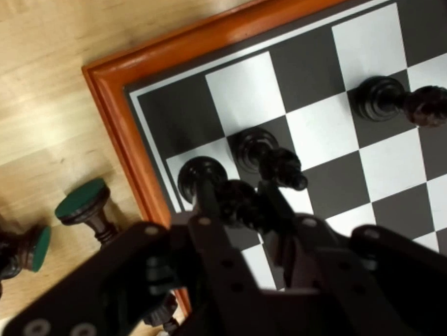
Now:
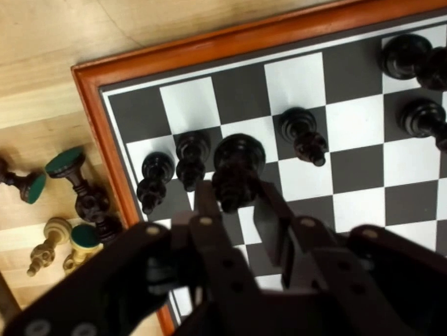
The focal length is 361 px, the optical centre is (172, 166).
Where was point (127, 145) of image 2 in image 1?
[166, 160]
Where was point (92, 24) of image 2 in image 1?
[103, 12]
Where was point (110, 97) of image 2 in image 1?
[140, 98]
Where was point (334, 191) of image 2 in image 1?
[429, 176]
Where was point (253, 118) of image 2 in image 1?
[321, 100]
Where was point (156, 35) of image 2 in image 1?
[187, 15]
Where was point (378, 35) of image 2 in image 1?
out of view
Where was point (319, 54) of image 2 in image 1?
[393, 6]
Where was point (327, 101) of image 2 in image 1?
[408, 63]
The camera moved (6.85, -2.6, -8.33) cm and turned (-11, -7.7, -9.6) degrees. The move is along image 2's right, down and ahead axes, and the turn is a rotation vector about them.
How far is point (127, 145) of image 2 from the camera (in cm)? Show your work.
Match in image 1: (166, 160)
Lens distortion: small
Without the rotation = (166, 160) rotated by (11, 7.7, 9.6) degrees = (222, 93)
Shift in x = 222 − 127 = 95 px
Pixels from centre = 222 − 172 = 50 px
Depth = (focal length × move right − pixels from centre × move ahead) / shift = (361 × 6.85 − 50 × (-8.33)) / 95 = (2472.85 − (-416.5)) / 95 = 2889.35 / 95 = 30.4 cm
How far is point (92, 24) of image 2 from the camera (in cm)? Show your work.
Match in image 1: (103, 12)
Lens distortion: small
Without the rotation = (103, 12) rotated by (11, 7.7, 9.6) degrees = (183, -82)
Shift in y = -82 − 24 = -106 px
Pixels from centre = -82 − 166 = -248 px
Depth = (focal length × move down − pixels from centre × move ahead) / shift = (361 × (-2.6) − (-248) × (-8.33)) / (-106) = (-938.6 − 2065.84) / (-106) = -3004.44 / (-106) = 28.3 cm
